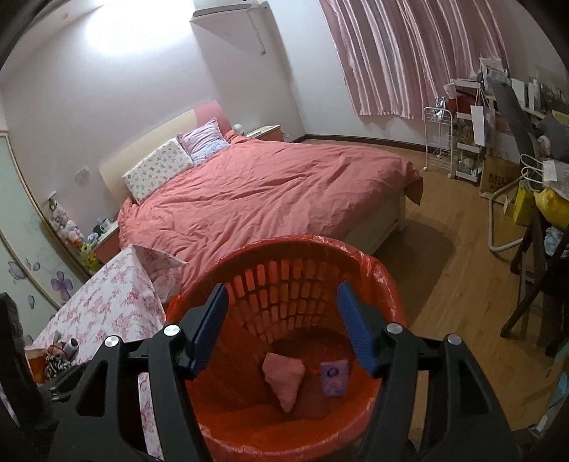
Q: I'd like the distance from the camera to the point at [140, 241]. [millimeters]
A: In this image, the depth of the point at [140, 241] is roughly 1060 mm.
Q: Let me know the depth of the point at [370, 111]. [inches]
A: Seen from the camera, the point at [370, 111] lies at a depth of 75.6 in.
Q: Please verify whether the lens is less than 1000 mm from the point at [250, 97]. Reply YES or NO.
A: NO
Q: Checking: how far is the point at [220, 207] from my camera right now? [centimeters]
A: The depth of the point at [220, 207] is 102.2 cm.
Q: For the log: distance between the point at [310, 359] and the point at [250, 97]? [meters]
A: A string stretched from the point at [310, 359] to the point at [250, 97] would measure 2.708 m.
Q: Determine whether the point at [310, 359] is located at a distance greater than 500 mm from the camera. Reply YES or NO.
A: NO
